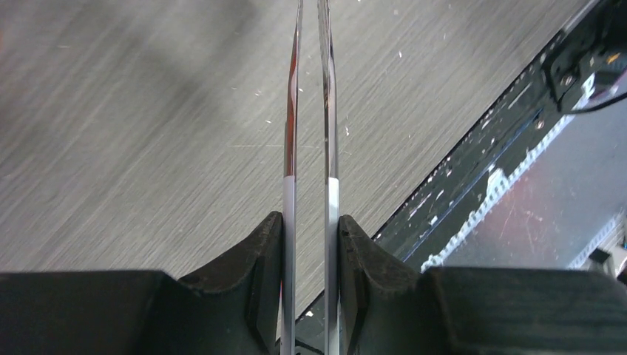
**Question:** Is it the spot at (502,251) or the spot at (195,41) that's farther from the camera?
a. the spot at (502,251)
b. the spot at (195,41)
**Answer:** a

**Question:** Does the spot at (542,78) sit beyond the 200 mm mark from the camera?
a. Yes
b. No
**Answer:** a

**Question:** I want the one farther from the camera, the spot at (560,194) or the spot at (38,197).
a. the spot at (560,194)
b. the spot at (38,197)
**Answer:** a

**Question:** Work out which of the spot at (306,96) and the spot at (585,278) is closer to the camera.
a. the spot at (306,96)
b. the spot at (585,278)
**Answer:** b

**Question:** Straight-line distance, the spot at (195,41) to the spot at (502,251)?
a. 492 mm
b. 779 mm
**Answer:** a

